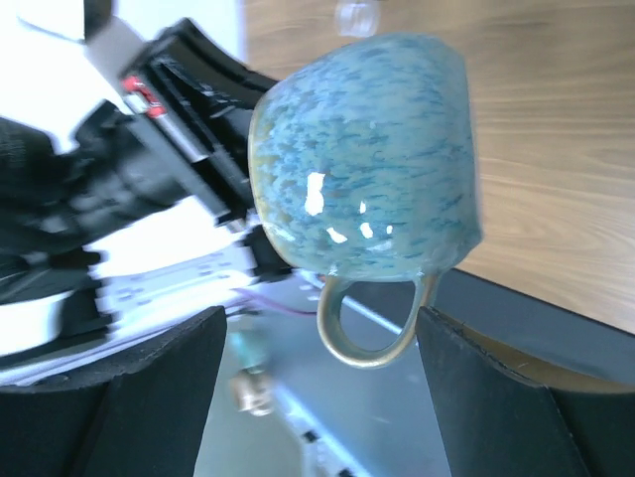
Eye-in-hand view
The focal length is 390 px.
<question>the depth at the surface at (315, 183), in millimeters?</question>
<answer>129 mm</answer>
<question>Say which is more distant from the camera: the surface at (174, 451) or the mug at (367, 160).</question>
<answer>the mug at (367, 160)</answer>
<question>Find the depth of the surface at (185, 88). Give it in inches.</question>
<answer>7.2 in</answer>
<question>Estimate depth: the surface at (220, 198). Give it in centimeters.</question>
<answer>21.0 cm</answer>
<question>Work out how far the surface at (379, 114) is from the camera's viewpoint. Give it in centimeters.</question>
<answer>12.0 cm</answer>
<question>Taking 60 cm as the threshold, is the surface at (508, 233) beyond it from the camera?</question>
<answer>no</answer>
